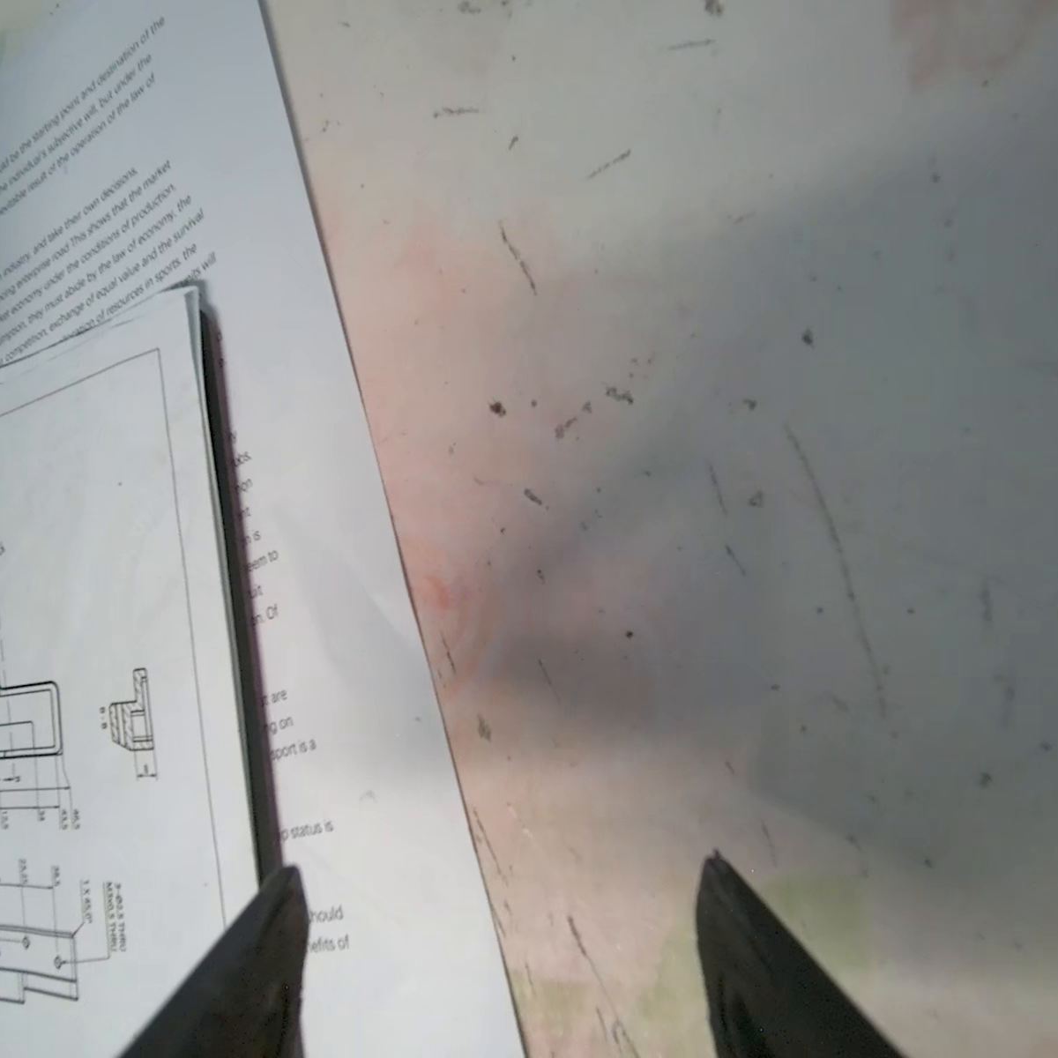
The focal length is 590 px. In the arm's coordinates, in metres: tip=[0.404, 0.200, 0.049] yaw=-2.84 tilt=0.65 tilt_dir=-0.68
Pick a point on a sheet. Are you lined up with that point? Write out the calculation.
Sheet: pixel (111, 178)
Where the gripper would land if lowered straight down: (546, 817)
Offset right in the image ≈ -0.129 m
Offset up in the image ≈ 0.160 m
Image right, in the arm's axes = (cos(yaw), sin(yaw)) = (cos(-2.84), sin(-2.84)) = (-0.955, -0.297)
Image up, in the arm's axes = (-sin(yaw), cos(yaw)) = (0.297, -0.955)
Move = offset right × image right + offset up × image up = -0.129 × (-0.955, -0.297) + 0.160 × (0.297, -0.955) = (0.171, -0.114) m
Target = tip + move = (0.404, 0.200) + (0.171, -0.114) = (0.575, 0.086) m
Distance to move = √(0.171² + (-0.114)²) = 0.206 m
Lined up (within 0.02 m)? 0.206 ≥ 0.02, so no
